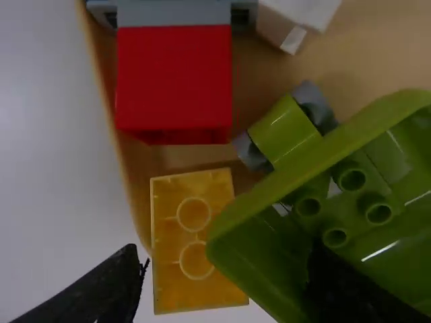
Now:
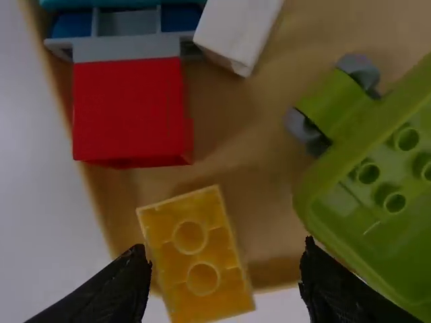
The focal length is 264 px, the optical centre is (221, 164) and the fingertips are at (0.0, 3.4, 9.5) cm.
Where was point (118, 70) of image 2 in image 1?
[165, 36]
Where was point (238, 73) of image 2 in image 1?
[283, 49]
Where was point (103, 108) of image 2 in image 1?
[147, 76]
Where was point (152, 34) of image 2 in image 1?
out of view
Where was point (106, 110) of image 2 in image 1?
[149, 78]
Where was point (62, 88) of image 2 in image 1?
[101, 60]
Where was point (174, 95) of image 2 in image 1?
[222, 64]
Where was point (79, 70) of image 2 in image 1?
[124, 35]
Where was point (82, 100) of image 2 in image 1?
[126, 67]
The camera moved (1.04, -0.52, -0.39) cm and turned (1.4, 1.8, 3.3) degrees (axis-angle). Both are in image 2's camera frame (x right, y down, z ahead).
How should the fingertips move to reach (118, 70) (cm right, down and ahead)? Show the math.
Same point in image 1: (165, 36)
Lens distortion: small
With the camera's turn undone = (165, 36) rotated by (-1.4, -1.8, -3.3) degrees = (150, 47)
Disparity in x = 150 - 118 = 32 px
Pixels from centre = 150 - 221 = -71 px
Depth = (focal length × move right - pixels from centre × move ahead) / disparity = (264 × 1.04 - (-71) × (-0.39)) / 32 = (274.56 - 27.69) / 32 = 246.87 / 32 = 7.7 cm
Right of the camera = (x - centre x) × depth / focal length = (118 - 221) × 7.7 / 264 = -3.0 cm
Down from the camera = (y - centre y) × depth / focal length = (70 - 164) × 7.7 / 264 = -2.7 cm
Offset = (right, down, depth) - fingertips = (-3.0, -2.7, 7.7) - (0.0, 3.4, 9.5) = (-3.0, -6.1, -1.8) cm
If I closed now, would that point be between the fingertips? no
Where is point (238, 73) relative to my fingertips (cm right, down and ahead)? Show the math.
Same point in image 1: (283, 49)
Lens distortion: small
With the camera's turn undone = (283, 49) rotated by (-1.4, -1.8, -3.3) degrees = (267, 54)
Disparity in x = 267 - 238 = 29 px
Pixels from centre = 267 - 221 = 46 px
Depth = (focal length × move right - pixels from centre × move ahead) / disparity = (264 × 1.04 - 46 × (-0.39)) / 29 = (274.56 - (-17.94)) / 29 = 292.5 / 29 = 10.1 cm
Right of the camera = (x - centre x) × depth / focal length = (238 - 221) × 10.1 / 264 = 0.7 cm
Down from the camera = (y - centre y) × depth / focal length = (73 - 164) × 10.1 / 264 = -3.5 cm
Offset = (right, down, depth) - fingertips = (0.7, -3.5, 10.1) - (0.0, 3.4, 9.5) = (0.7, -6.9, 0.6) cm
If I closed now, would that point be between the fingertips? no
